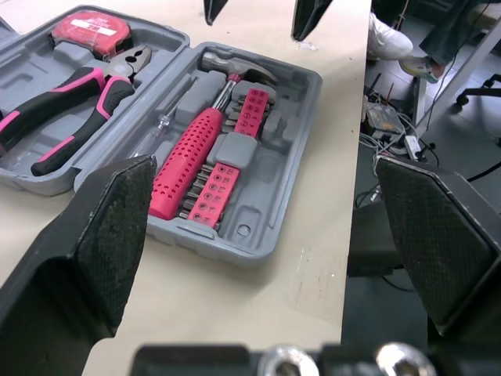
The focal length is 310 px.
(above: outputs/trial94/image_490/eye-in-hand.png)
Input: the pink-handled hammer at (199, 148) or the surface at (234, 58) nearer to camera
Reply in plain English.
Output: The pink-handled hammer at (199, 148) is in front.
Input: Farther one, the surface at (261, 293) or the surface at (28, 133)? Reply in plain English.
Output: The farther one is the surface at (28, 133).
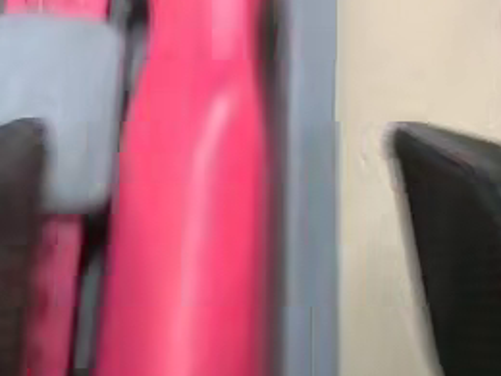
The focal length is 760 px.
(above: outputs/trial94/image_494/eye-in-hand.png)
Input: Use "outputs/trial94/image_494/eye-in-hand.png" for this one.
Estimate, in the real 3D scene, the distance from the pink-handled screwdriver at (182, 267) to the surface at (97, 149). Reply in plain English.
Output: ~0.022 m
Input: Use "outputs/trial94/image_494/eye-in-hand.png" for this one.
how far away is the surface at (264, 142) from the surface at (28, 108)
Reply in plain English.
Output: About 0.033 m, straight-line.
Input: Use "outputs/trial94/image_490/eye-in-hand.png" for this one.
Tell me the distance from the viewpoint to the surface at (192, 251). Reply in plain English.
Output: Close to 0.185 m.
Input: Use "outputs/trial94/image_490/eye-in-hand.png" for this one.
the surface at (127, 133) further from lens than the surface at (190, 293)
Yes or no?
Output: Yes
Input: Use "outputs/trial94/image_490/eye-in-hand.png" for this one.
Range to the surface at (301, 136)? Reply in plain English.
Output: Its depth is about 0.238 m.
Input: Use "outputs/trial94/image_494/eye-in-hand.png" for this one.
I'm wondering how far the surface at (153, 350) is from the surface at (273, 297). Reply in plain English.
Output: Around 0.017 m, point to point.
